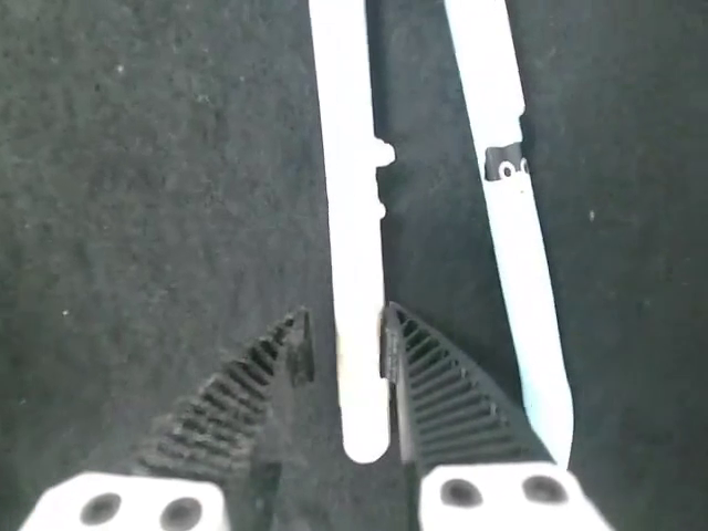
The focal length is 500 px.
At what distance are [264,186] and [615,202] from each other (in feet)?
0.292

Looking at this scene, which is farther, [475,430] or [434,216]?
[434,216]

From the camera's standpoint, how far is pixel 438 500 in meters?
0.075

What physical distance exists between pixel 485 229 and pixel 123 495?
9.7cm

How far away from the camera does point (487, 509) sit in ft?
0.238

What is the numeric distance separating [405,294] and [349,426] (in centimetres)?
3.8

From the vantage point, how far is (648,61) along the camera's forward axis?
12.3 centimetres

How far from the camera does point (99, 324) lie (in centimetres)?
13.3

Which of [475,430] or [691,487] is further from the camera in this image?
[691,487]

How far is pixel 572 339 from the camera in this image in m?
0.131

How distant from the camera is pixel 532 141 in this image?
12.5cm

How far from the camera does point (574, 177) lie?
0.126 metres

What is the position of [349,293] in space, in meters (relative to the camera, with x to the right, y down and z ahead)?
(-0.003, 0.007, 0.128)

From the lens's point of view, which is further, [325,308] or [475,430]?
[325,308]

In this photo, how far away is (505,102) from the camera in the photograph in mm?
122

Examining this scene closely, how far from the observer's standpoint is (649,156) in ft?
0.410

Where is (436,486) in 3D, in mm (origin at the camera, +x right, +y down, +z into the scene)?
(12, 34, 78)

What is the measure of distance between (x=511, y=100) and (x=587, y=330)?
0.203 feet

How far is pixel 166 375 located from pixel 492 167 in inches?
3.98

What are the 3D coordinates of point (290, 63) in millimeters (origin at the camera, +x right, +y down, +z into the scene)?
(-18, -50, 125)
